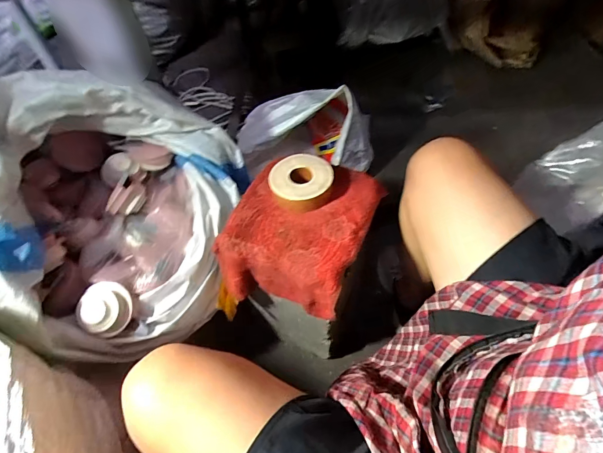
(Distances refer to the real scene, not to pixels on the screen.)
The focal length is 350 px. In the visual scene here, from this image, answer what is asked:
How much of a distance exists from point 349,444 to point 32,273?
0.463 metres

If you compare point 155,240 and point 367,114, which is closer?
point 155,240

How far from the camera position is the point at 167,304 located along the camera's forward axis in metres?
0.576

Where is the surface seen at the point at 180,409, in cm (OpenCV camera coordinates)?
(-11.3, 17.2, 32.3)

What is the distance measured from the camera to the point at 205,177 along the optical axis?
681mm

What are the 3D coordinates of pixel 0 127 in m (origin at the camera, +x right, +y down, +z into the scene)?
(-0.444, -0.146, 0.510)

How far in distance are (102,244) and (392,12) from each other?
128.6 cm

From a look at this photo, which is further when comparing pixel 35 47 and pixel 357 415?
pixel 35 47

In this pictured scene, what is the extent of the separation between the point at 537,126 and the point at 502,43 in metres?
0.384

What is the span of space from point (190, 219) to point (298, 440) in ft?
1.484

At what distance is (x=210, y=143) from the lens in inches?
26.78

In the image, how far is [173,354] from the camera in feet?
1.177

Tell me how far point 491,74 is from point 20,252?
157.8cm

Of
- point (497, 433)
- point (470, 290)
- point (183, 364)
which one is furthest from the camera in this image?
point (470, 290)

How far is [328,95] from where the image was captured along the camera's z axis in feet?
2.757

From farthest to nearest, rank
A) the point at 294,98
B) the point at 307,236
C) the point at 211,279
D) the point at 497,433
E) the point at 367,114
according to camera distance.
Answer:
the point at 367,114
the point at 294,98
the point at 211,279
the point at 307,236
the point at 497,433

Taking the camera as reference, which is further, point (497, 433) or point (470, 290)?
point (470, 290)

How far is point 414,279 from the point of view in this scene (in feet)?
2.353

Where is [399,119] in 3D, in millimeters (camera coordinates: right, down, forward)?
(375, -407, 1323)

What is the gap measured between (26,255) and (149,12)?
1206mm

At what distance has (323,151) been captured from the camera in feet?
3.625

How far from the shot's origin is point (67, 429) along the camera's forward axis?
0.363 meters

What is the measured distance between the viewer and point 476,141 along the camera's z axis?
134.4 centimetres
